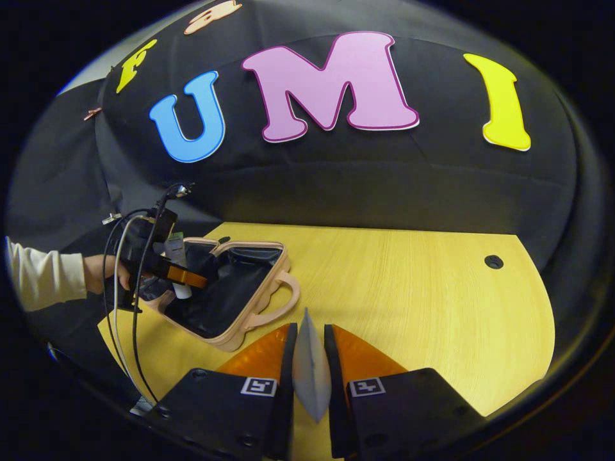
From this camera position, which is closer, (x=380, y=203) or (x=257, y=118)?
(x=257, y=118)

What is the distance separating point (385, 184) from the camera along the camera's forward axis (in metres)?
0.461

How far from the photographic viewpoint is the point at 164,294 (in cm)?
37.6

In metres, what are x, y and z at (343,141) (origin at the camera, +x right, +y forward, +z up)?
(0.080, 0.415, 0.223)

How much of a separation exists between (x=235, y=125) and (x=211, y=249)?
0.386 meters

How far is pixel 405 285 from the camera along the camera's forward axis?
376 mm

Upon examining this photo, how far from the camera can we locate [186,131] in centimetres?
48.2

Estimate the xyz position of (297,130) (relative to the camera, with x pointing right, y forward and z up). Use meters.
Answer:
(-0.022, 0.419, 0.258)

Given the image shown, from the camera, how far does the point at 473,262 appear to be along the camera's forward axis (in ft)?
1.202

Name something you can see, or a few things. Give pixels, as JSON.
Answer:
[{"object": "thin pale grey packet", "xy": [311, 368]}]

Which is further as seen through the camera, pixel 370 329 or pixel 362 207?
pixel 362 207

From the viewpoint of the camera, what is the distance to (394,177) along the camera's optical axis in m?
0.440

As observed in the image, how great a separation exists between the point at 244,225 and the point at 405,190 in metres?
0.603

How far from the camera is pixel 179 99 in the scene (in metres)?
0.404

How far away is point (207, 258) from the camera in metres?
0.491

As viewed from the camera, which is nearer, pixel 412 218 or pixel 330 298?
pixel 330 298

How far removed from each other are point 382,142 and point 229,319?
528 millimetres

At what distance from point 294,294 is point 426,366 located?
28.0cm
